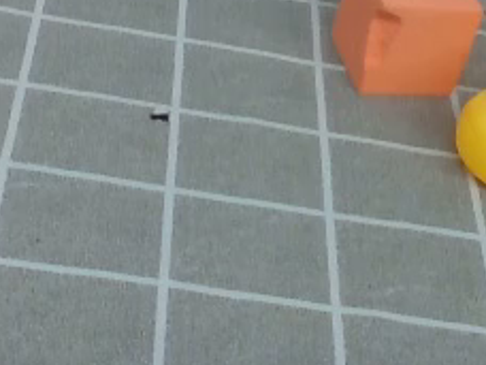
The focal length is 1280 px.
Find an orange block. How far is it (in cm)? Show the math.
Pixel: (408, 18)
Opposite edges: (336, 19), (478, 26)
Size in the image = √((478 - 336)² + (26 - 19)²) = 142 px
Physical size ≈ 5.2 cm
Depth = focal length × physical size / size in the image = 1280 × 5.2 / 142 = 46.9 cm
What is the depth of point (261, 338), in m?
0.351
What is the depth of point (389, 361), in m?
0.354
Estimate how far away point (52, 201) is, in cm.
37.5
